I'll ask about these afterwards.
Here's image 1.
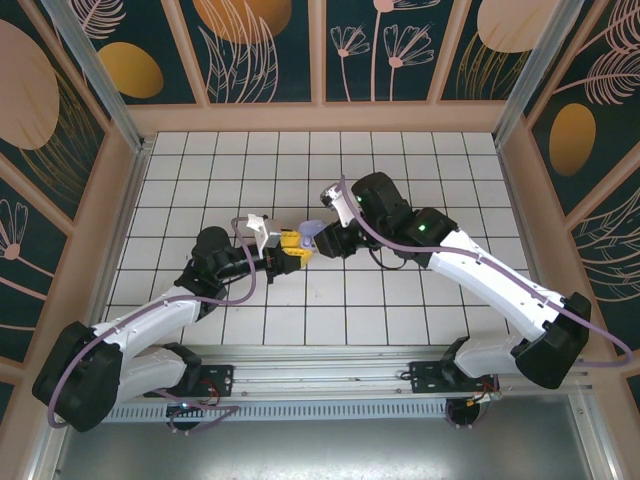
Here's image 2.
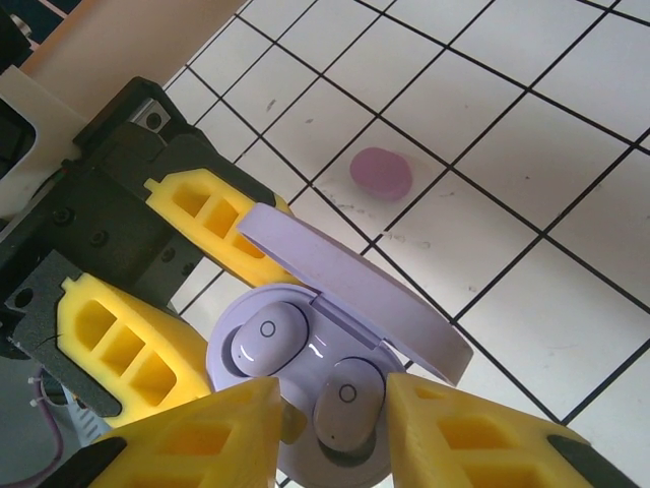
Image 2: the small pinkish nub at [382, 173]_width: 6.2 centimeters
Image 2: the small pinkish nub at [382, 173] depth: 36.5 centimeters
